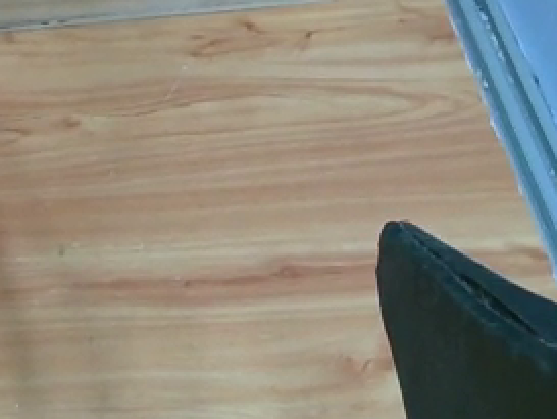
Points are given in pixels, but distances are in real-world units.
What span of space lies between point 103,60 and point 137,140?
2.69 inches

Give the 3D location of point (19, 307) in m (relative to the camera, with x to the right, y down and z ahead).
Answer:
(-0.137, 0.052, 0.411)

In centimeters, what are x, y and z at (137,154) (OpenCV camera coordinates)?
(-8.4, -3.3, 46.9)

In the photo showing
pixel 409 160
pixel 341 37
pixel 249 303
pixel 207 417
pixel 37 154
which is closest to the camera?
pixel 207 417

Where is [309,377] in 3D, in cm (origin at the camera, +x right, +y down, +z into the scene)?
(1.4, 8.4, 41.4)

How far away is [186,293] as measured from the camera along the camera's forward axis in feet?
1.405

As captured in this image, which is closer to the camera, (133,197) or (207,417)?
(207,417)

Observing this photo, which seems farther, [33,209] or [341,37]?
[341,37]

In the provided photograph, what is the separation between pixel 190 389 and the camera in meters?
0.403

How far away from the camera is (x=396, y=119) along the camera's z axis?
506 millimetres

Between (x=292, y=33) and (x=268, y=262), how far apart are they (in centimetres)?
17.3

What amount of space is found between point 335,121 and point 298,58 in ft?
0.181

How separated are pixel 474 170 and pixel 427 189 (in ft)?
0.111

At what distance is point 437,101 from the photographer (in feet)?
1.699

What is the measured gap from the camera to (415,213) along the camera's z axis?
0.473 m

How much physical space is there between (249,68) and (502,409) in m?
0.430

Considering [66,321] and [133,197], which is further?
[133,197]

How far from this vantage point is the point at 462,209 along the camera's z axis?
47.7 cm

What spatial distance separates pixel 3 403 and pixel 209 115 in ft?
0.683

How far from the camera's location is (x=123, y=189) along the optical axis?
456mm

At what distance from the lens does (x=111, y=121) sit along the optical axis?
479 millimetres

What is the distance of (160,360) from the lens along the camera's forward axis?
0.408m

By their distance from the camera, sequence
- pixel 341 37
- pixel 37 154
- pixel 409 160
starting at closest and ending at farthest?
pixel 37 154, pixel 409 160, pixel 341 37
